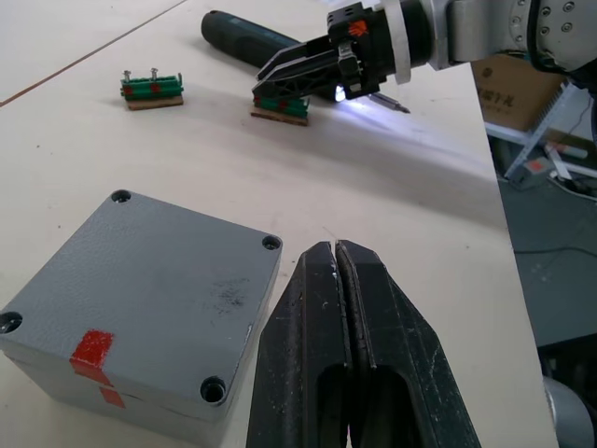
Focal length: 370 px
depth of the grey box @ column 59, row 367 11.3 centimetres.
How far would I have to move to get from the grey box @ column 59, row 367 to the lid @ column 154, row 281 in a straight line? 3.8 centimetres.
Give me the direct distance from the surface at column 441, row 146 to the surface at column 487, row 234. 11.0 centimetres.
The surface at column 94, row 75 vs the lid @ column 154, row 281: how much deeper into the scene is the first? 17.9 centimetres.
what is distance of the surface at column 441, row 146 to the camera 34.8 centimetres.
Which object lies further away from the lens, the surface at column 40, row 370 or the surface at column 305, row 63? The surface at column 305, row 63.
